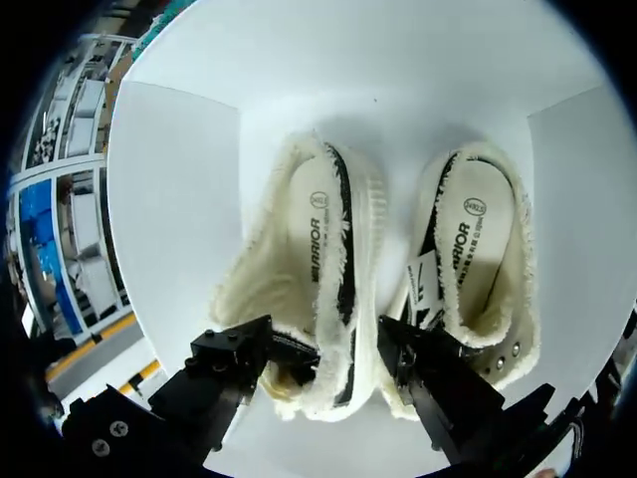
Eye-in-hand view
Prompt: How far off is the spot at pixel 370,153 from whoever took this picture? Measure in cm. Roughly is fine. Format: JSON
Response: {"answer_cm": 16}

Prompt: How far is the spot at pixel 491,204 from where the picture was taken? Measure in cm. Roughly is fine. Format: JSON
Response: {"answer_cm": 11}

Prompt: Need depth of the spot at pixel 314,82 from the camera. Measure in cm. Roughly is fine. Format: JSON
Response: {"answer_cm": 13}

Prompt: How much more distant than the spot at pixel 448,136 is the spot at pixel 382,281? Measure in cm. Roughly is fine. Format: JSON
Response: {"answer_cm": 5}

